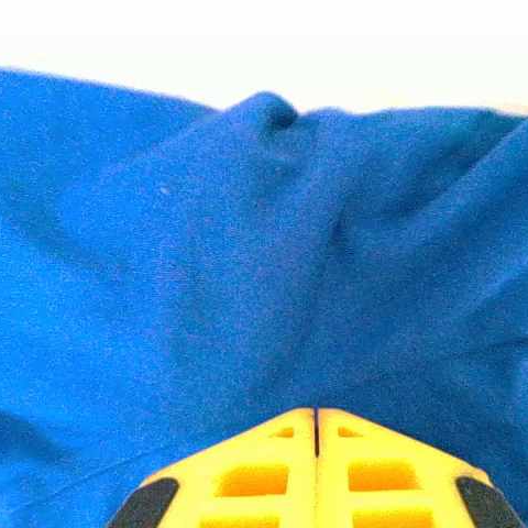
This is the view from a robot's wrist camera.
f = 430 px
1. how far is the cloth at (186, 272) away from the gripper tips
Approx. 5.3 centimeters
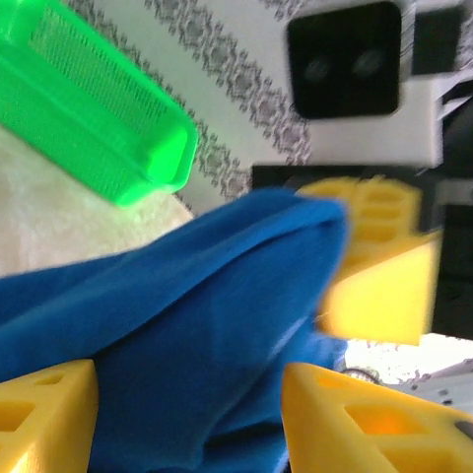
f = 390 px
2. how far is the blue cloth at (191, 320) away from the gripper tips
Approx. 1.5 centimeters
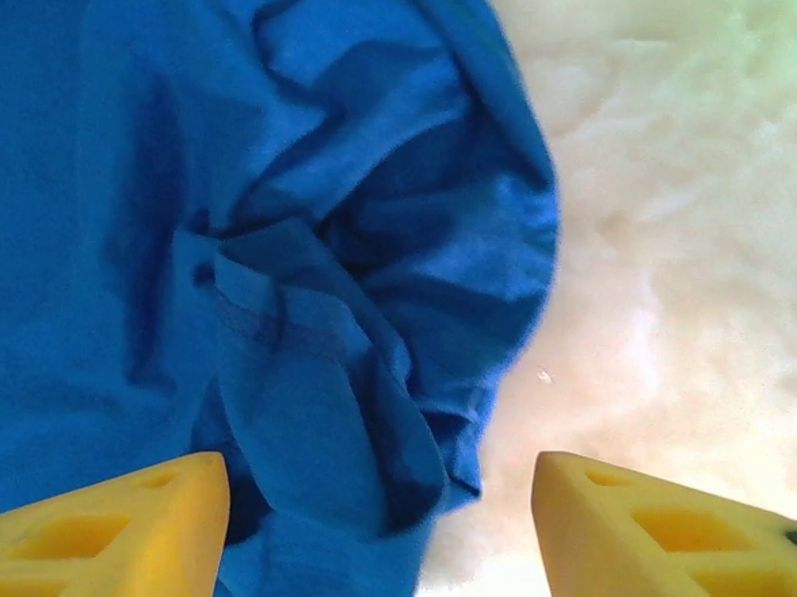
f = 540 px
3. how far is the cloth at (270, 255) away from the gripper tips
Approx. 9.5 centimeters
